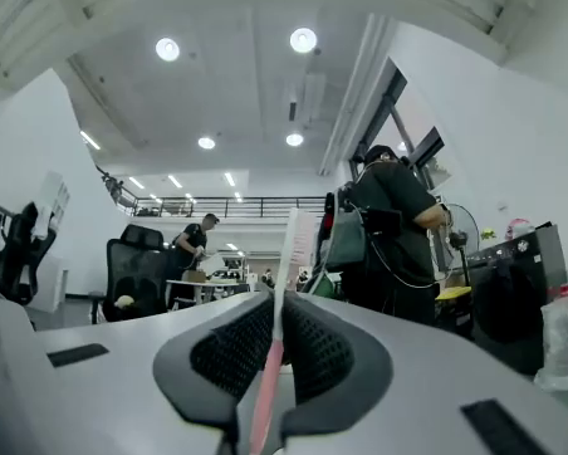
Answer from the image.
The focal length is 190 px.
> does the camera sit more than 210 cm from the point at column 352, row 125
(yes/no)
Yes.
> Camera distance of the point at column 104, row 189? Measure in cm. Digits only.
343.2
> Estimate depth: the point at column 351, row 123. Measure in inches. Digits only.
185.2
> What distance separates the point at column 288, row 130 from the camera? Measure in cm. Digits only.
590.7
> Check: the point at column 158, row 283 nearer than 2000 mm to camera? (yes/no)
Yes.
